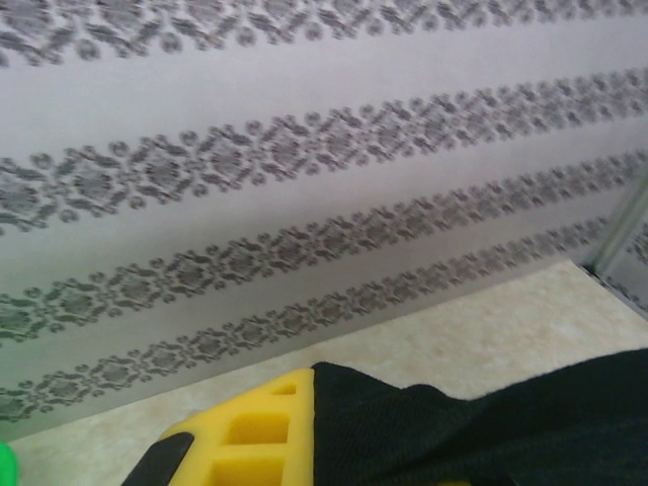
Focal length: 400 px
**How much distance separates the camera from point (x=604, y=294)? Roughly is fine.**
About 715 mm from the camera.

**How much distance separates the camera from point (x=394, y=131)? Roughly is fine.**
About 439 mm from the camera.

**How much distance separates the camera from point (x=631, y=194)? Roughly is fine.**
About 697 mm from the camera.

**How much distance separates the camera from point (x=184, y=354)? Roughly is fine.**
About 531 mm from the camera.

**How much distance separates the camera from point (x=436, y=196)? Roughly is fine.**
About 529 mm from the camera.

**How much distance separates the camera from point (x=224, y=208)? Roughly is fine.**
About 417 mm from the camera.

